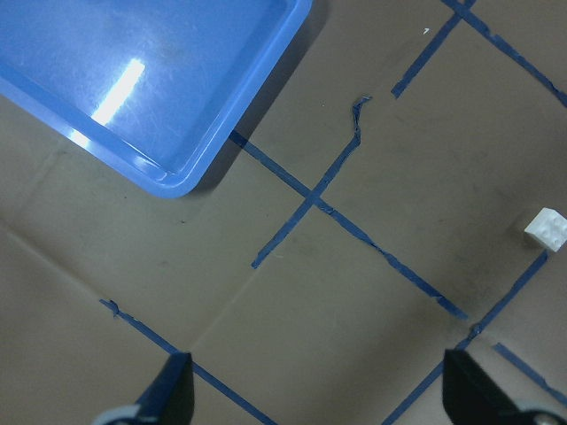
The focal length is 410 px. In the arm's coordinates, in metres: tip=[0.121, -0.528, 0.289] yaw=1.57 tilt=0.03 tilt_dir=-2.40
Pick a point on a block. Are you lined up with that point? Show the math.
Block: pixel (547, 228)
Going straight down, the gripper lands at: (301, 240)
Offset right in the image ≈ 0.249 m
Offset up in the image ≈ 0.013 m
Image right, in the arm's axes = (cos(yaw), sin(yaw)) = (cos(1.57), sin(1.57)) = (0.001, 1.000)
Image up, in the arm's axes = (-sin(yaw), cos(yaw)) = (-1.000, 0.001)
Move = offset right × image right + offset up × image up = 0.249 × (0.001, 1.000) + 0.013 × (-1.000, 0.001) = (-0.013, 0.249) m
Goal = tip + move = (0.121, -0.528) + (-0.013, 0.249) = (0.108, -0.279) m
Length of the move = √((-0.013)² + 0.249²) = 0.249 m
Lined up (within 0.02 m)? 0.249 ≥ 0.02, so no
